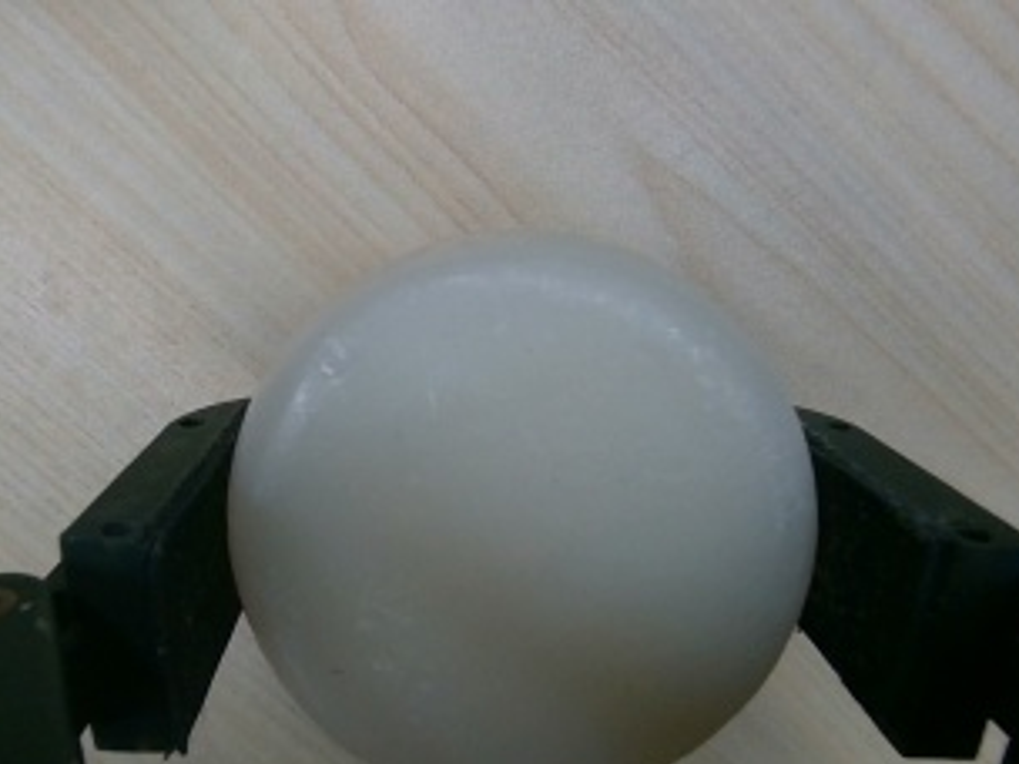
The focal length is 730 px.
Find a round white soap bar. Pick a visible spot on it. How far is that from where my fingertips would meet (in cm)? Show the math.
Where the fingertips would meet: at (495, 444), depth ≈ 11.2 cm
Round white soap bar: at (524, 480), depth ≈ 7.3 cm
Ahead = object depth - fingertip depth = 7.3 - 11.2 = -3.9 cm
Right of the fingertips ≈ 0.0 cm
Down from the fingertips ≈ 0.1 cm
Straight-line distance = √(ahead² + right² + down²) = √((-3.9)² + 0.0² + 0.1²) = 3.9 cm
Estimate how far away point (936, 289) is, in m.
0.129
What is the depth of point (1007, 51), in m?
0.122
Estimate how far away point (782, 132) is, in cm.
12.4
